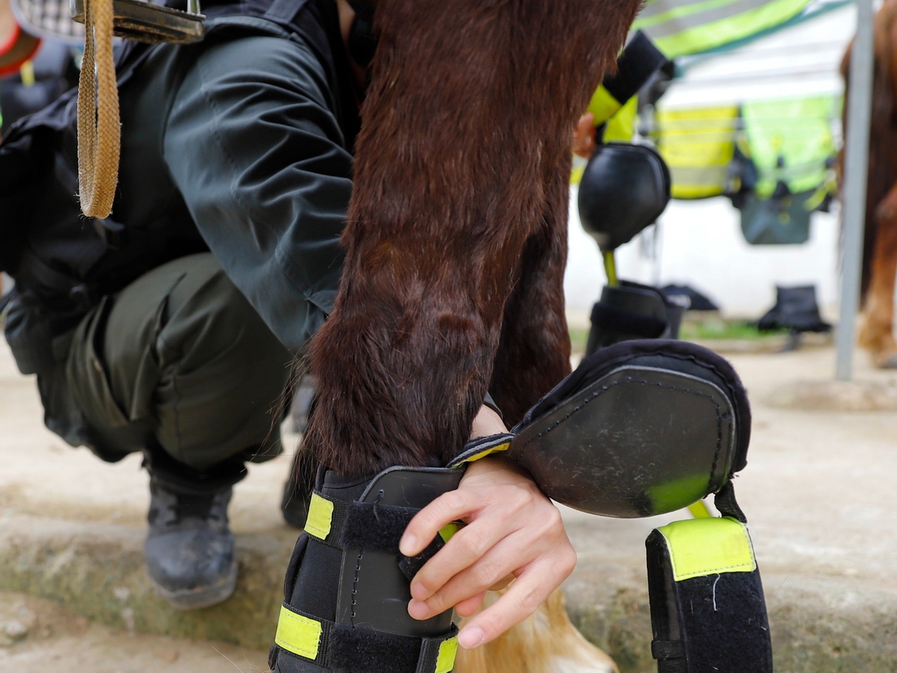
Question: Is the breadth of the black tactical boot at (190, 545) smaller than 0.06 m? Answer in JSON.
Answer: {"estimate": false}

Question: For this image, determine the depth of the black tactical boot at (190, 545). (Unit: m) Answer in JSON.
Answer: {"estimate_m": 1.44}

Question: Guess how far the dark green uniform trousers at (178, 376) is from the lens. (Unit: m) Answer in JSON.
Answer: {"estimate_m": 1.36}

